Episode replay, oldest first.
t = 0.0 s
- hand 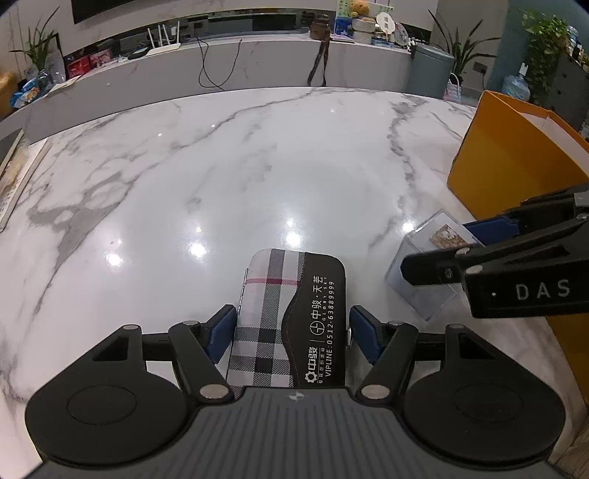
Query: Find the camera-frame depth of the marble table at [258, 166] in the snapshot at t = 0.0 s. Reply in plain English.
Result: The distance between the camera and the marble table at [258, 166] in the snapshot at t = 0.0 s comes out to 10 in.
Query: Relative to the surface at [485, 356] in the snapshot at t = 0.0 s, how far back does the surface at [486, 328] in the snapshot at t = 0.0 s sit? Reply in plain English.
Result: Along the optical axis, the surface at [486, 328] in the snapshot at t = 0.0 s is offset behind the surface at [485, 356] in the snapshot at t = 0.0 s by 4 in.
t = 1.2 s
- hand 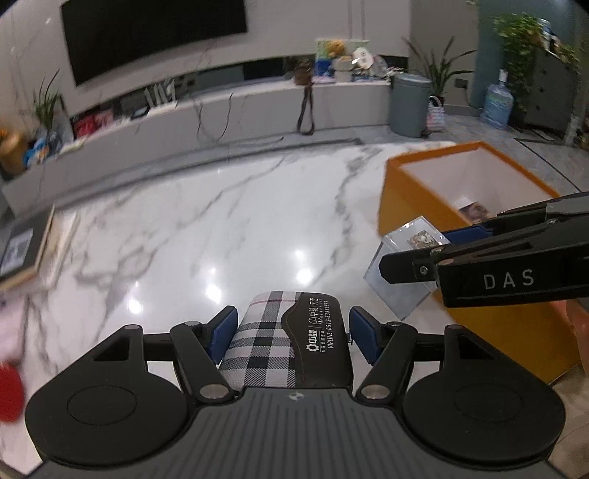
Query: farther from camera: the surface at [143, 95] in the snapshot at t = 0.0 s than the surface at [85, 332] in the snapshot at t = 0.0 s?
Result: yes
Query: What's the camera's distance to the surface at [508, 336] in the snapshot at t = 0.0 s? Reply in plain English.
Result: Seen from the camera, the surface at [508, 336] in the snapshot at t = 0.0 s lies at a depth of 6 in.
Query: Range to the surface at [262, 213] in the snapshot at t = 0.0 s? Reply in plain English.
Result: The surface at [262, 213] in the snapshot at t = 0.0 s is at a depth of 9 in.
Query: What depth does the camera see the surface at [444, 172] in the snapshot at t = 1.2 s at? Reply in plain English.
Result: The estimated depth of the surface at [444, 172] in the snapshot at t = 1.2 s from the camera is 14 in.
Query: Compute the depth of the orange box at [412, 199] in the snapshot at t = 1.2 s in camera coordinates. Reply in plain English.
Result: Measured from the camera, the orange box at [412, 199] in the snapshot at t = 1.2 s is 11 in away.
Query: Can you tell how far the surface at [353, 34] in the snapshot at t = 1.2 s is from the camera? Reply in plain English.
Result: In camera coordinates, the surface at [353, 34] in the snapshot at t = 1.2 s has a depth of 57 in.
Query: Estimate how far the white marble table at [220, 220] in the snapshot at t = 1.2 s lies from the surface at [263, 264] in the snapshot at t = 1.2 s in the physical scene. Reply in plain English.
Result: The segment joining the surface at [263, 264] in the snapshot at t = 1.2 s and the white marble table at [220, 220] in the snapshot at t = 1.2 s has a length of 5 in.
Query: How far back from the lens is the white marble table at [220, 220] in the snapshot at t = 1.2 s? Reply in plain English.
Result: The white marble table at [220, 220] in the snapshot at t = 1.2 s is at a depth of 16 in.
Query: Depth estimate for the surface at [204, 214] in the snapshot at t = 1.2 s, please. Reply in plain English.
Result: The z-distance from the camera to the surface at [204, 214] in the snapshot at t = 1.2 s is 17 in.
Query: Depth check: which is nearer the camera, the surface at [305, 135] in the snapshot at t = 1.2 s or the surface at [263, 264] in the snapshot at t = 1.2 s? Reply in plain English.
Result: Of the surface at [305, 135] in the snapshot at t = 1.2 s and the surface at [263, 264] in the snapshot at t = 1.2 s, the camera is closer to the surface at [263, 264] in the snapshot at t = 1.2 s.
